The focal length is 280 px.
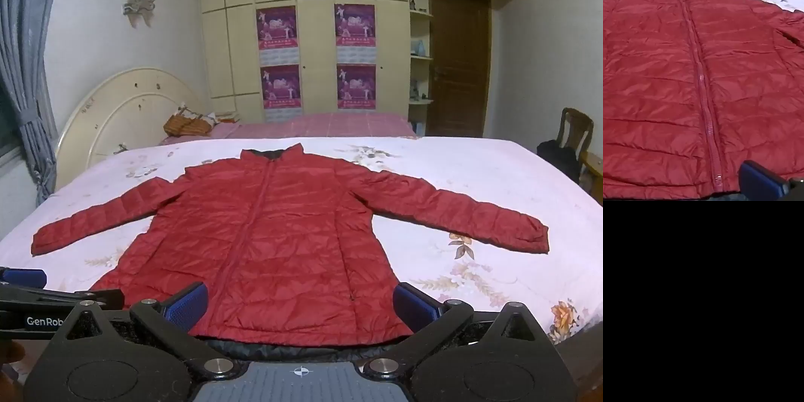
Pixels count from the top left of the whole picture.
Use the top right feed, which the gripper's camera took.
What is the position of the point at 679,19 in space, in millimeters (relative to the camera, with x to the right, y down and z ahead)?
(-52, -185, 626)

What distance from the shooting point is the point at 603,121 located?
1.234 ft

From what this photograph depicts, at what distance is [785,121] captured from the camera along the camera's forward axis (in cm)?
40.2

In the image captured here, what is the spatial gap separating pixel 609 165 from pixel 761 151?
0.620ft

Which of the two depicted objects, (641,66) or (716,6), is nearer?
(641,66)

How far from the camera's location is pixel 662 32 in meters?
0.571

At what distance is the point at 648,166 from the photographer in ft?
1.051

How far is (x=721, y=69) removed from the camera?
48.0 cm

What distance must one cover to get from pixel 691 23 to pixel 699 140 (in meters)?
0.342

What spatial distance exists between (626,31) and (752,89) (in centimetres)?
29.3

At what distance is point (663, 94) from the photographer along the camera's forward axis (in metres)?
0.423

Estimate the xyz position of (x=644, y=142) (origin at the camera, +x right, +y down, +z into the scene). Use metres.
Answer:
(-0.074, 0.053, 0.349)

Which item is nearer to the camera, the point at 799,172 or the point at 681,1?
the point at 799,172

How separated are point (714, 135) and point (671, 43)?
243mm

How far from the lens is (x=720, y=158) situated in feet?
1.110

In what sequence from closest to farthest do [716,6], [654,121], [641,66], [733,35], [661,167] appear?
1. [661,167]
2. [654,121]
3. [641,66]
4. [733,35]
5. [716,6]

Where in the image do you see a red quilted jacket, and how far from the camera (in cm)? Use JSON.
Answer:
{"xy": [685, 87], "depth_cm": 43.8}

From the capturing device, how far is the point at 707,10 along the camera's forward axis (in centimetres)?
66.8
